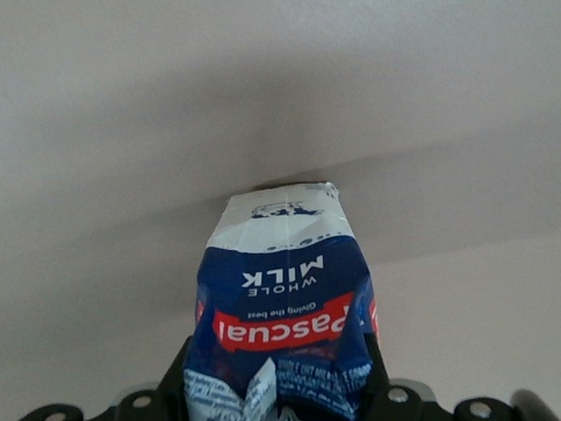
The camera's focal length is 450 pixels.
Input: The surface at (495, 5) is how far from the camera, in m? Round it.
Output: ~0.27 m
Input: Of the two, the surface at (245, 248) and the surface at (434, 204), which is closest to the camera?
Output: the surface at (245, 248)
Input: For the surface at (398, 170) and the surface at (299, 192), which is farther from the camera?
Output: the surface at (398, 170)
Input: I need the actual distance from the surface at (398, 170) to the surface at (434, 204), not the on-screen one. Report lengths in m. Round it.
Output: ~0.04 m
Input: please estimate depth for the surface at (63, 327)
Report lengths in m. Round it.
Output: ~0.38 m
